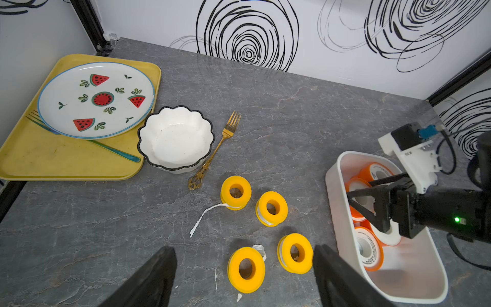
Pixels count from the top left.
> If this photo were mirrored horizontally, on which side of the teal fork near (111, 149) would the gripper appear, right or left?
Left
> Which side of the image has the yellow tray near (40, 155) in it, right or left?
Left
